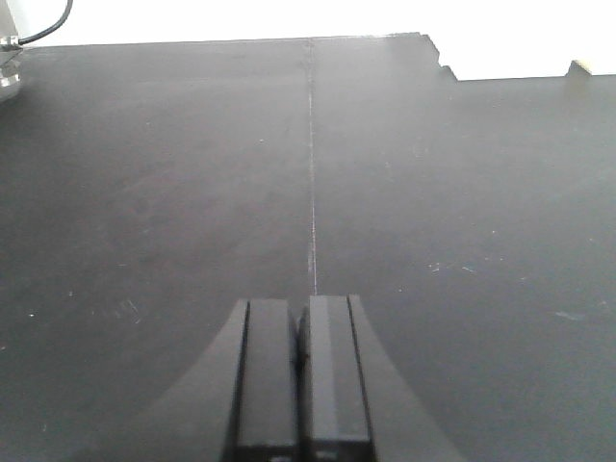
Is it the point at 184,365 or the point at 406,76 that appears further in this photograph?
the point at 406,76

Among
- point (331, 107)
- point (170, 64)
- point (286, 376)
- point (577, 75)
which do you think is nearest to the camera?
point (286, 376)

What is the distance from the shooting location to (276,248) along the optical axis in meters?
0.34

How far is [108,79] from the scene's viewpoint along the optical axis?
25.03 inches

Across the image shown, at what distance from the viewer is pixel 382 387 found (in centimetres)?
8.1

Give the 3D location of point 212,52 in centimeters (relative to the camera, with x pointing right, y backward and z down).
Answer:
(-12.6, -70.6, -23.4)

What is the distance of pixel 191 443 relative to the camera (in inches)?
2.60

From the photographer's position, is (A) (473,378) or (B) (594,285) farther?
(B) (594,285)

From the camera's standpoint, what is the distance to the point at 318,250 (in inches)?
13.44

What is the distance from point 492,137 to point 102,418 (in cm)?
40.4

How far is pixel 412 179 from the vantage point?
41.0cm

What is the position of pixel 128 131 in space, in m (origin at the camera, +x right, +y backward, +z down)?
(-0.180, -0.509, -0.084)

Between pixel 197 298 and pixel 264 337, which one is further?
pixel 197 298

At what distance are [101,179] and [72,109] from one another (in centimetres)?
18.0

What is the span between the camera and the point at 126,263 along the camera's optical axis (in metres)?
0.34

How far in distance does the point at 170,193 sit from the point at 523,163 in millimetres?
311

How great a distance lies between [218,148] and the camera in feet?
1.54

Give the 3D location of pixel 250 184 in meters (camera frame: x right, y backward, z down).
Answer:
(-0.041, -0.415, -0.022)

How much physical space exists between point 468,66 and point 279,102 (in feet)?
0.75

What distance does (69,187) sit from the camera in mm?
423

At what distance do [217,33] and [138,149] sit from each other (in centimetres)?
35.3

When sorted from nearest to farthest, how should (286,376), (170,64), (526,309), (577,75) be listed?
(286,376)
(526,309)
(577,75)
(170,64)

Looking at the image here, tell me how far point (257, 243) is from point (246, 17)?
50.8 centimetres
